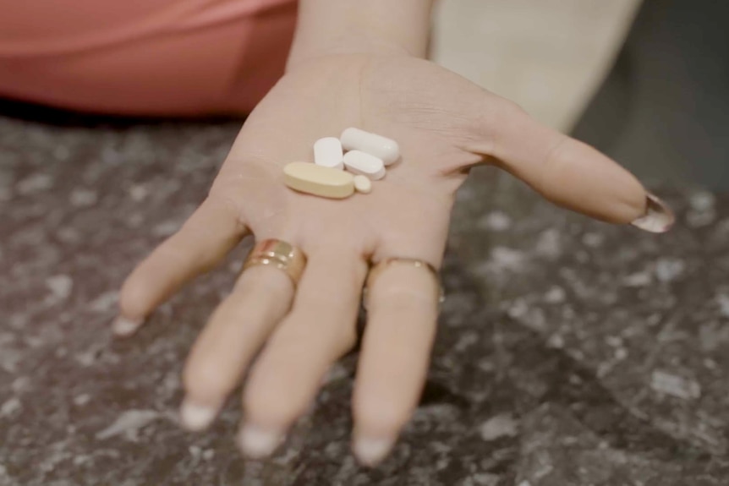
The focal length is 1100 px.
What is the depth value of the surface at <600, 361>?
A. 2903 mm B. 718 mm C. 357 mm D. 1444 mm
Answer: C
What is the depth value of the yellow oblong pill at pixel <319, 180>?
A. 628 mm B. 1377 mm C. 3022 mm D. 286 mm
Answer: D
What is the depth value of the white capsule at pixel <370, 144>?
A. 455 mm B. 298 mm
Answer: B
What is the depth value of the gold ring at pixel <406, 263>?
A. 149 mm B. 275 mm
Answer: B
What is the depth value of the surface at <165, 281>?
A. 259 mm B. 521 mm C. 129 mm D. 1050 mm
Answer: A
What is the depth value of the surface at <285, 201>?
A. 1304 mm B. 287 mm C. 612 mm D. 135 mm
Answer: B
